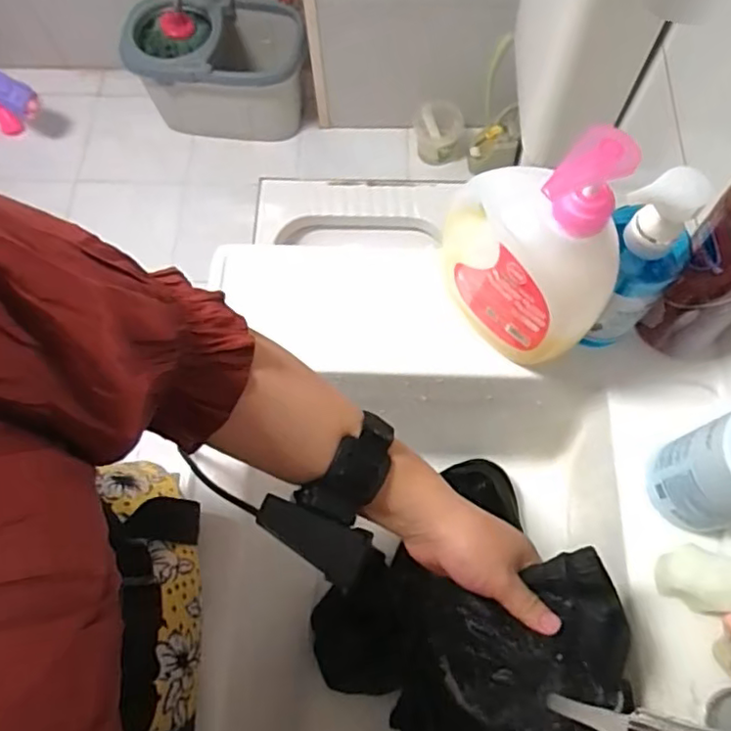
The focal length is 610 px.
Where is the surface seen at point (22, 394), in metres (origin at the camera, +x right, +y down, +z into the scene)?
(-0.146, 0.012, 0.260)

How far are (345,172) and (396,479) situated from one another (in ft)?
4.639

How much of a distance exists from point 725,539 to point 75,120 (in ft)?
5.890

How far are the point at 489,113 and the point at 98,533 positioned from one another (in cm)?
149.4

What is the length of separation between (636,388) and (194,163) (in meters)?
1.420

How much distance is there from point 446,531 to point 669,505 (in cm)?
20.7

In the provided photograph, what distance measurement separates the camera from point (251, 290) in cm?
59.7

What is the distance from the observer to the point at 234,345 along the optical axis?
1.108 feet

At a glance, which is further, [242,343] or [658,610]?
[658,610]

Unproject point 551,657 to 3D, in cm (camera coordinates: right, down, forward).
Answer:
(12.4, 19.4, 41.1)

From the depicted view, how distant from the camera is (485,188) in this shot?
0.472 meters

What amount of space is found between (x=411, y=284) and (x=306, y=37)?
1.277 metres

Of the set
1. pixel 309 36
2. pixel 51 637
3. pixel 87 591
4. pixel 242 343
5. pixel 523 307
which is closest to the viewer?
pixel 51 637

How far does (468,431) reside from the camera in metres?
0.615

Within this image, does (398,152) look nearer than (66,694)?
No

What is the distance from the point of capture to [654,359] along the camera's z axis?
546 mm

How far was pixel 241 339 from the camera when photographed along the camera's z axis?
1.117ft

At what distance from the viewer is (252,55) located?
1.619m

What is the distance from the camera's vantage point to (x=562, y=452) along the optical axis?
62.3 centimetres

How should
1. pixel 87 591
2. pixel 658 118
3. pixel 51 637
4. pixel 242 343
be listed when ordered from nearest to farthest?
pixel 51 637 → pixel 87 591 → pixel 242 343 → pixel 658 118

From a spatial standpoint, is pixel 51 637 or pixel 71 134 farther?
pixel 71 134

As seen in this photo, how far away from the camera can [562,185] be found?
33.1cm

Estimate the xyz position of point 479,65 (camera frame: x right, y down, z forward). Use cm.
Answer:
(27.1, -71.0, 142.7)
